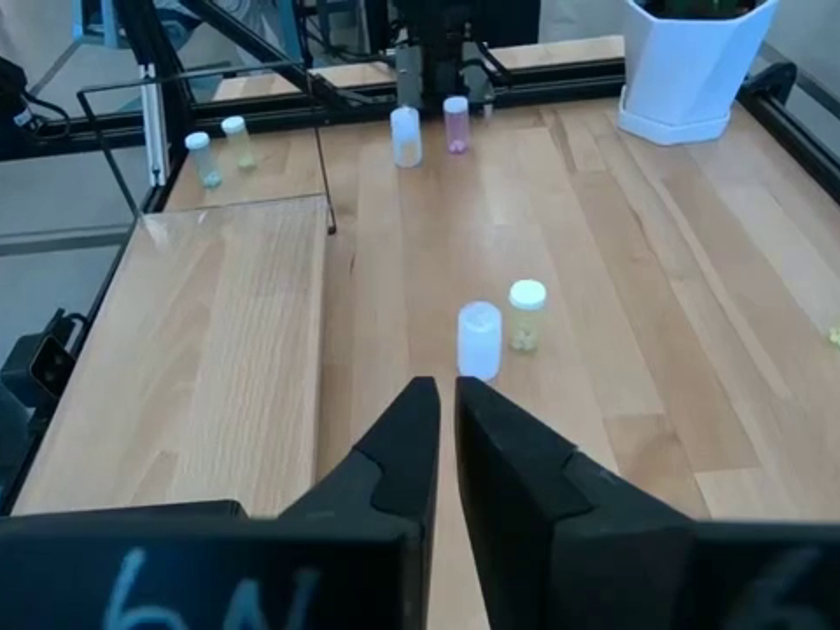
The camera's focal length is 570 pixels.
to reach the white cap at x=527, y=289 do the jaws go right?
Yes
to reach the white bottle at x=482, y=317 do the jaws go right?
Yes
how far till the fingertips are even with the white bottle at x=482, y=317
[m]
About 0.294 meters along the axis.
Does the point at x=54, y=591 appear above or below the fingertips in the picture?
The point at x=54, y=591 appears below the fingertips in the picture.
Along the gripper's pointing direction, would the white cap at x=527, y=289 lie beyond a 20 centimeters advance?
Yes
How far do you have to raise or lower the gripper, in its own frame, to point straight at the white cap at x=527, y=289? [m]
In the gripper frame, the vertical correction needed to align with the white cap at x=527, y=289 is 0.080 meters down.
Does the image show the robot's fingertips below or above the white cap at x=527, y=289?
The robot's fingertips appear below the white cap at x=527, y=289 in the image.
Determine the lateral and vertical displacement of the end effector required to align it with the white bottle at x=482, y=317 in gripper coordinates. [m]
Move the gripper 0.059 meters to the right and 0.095 meters down.
